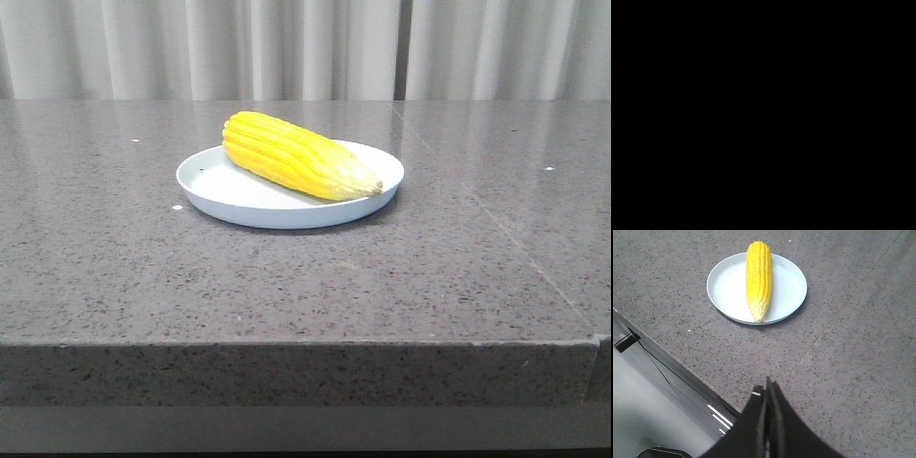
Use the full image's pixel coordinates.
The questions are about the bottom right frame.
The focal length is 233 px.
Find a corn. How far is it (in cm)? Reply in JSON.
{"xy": [759, 277], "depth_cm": 39.6}
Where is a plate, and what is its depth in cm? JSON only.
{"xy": [785, 284], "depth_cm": 45.5}
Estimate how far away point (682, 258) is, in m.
0.49
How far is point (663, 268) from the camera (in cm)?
47.3
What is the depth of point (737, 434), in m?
0.07
